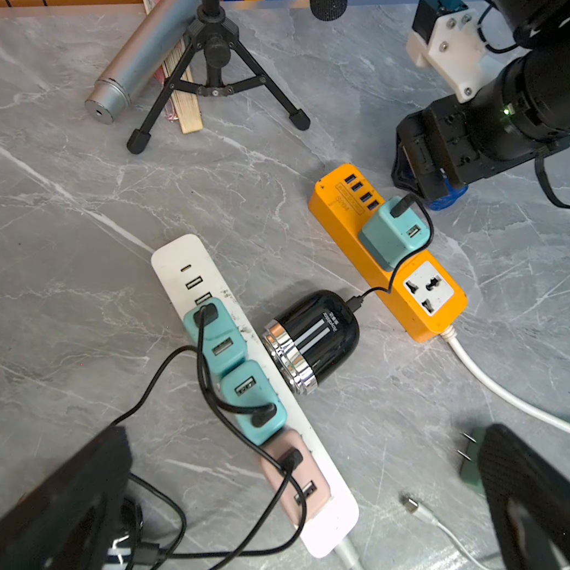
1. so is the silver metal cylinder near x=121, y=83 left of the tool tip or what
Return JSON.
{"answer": true}
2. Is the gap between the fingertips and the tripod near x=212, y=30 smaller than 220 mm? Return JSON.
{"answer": false}
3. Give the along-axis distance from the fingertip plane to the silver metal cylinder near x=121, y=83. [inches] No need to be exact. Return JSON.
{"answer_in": 11}
